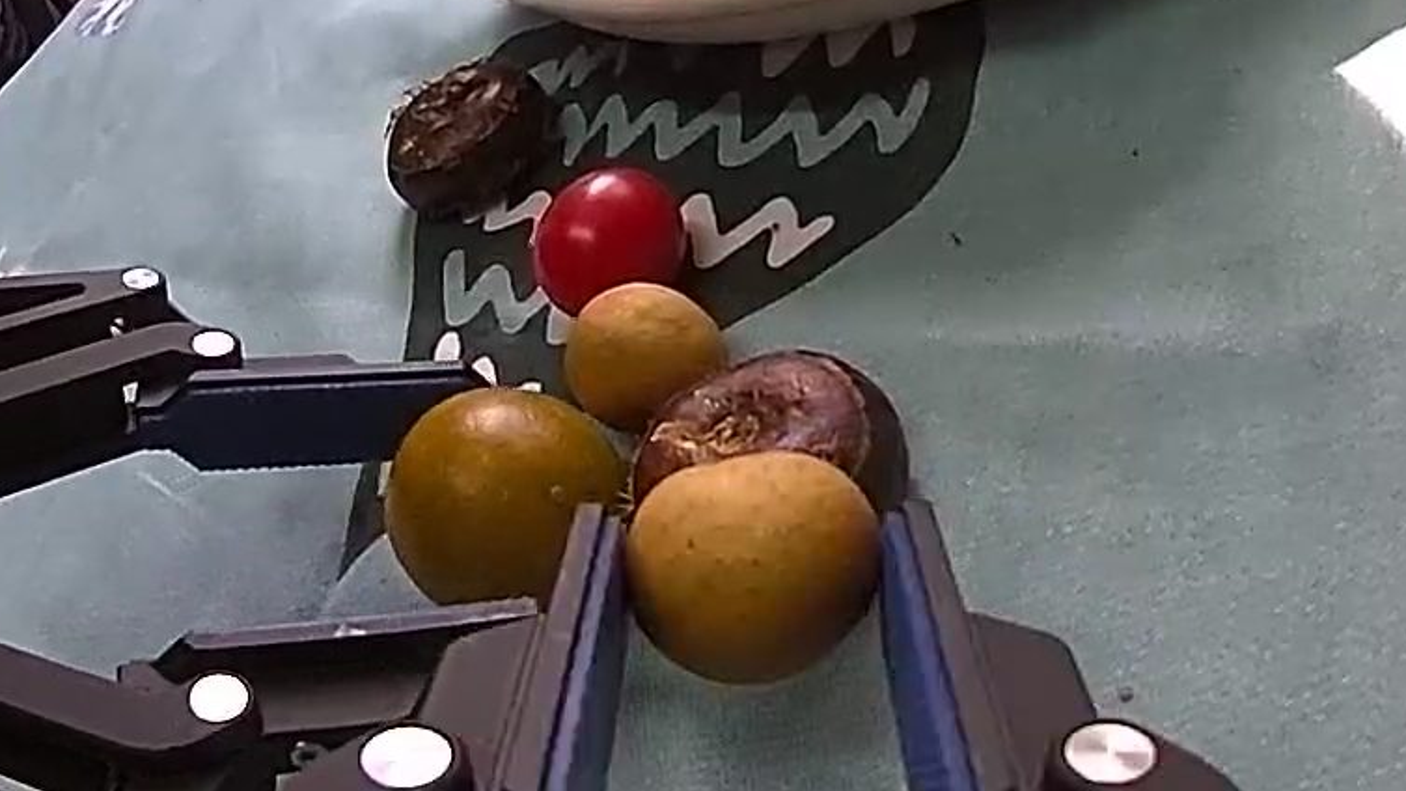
- the dark rough fruit at (470,131) real width: 4 cm.
- the red tomato at (614,222) z-depth: 21 cm.
- the dark wrinkled fruit at (823,409) depth from viewpoint: 16 cm.
